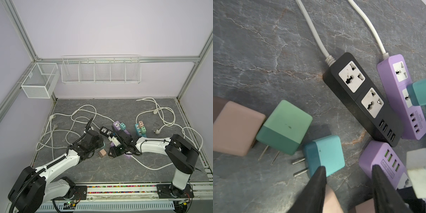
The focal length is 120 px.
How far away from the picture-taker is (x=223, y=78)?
15.8 centimetres

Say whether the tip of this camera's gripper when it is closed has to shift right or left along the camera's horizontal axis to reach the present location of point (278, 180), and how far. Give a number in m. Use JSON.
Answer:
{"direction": "left", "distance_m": 0.066}

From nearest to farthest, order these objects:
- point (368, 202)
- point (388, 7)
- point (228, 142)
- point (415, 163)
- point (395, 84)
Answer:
point (415, 163) < point (228, 142) < point (368, 202) < point (395, 84) < point (388, 7)

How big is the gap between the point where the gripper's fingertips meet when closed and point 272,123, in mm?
88

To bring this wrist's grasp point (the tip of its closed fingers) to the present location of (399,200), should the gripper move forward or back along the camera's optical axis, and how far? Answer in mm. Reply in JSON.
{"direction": "back", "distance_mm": 38}

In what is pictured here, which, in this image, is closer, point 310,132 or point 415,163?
point 415,163

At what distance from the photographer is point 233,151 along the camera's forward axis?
129mm

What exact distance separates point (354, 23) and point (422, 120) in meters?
0.228

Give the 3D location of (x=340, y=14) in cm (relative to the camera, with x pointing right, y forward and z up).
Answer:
(4.0, 21.6, 16.0)

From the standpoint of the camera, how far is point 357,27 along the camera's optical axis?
0.734 ft

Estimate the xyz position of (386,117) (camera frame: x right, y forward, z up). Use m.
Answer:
(0.109, 0.177, -0.017)

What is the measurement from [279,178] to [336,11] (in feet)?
0.850

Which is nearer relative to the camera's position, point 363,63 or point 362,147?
point 362,147

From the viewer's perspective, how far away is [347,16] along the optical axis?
0.219m

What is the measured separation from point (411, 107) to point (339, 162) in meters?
0.169

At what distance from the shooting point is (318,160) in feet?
0.473

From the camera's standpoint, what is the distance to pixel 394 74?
19.5 centimetres

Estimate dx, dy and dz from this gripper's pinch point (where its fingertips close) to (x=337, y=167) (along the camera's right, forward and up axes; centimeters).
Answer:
(0.3, 5.8, -2.3)

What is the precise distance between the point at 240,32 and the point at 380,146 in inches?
9.16

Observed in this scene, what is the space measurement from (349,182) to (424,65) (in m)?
0.344

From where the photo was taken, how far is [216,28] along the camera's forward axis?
16.3cm

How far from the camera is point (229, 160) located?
14.9 centimetres

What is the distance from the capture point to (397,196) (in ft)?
0.186

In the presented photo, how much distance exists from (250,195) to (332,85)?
0.151 metres

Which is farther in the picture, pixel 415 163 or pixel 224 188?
pixel 224 188

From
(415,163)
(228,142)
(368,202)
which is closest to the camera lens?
(415,163)

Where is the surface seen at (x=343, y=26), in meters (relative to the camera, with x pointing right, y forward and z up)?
(0.044, 0.214, 0.138)
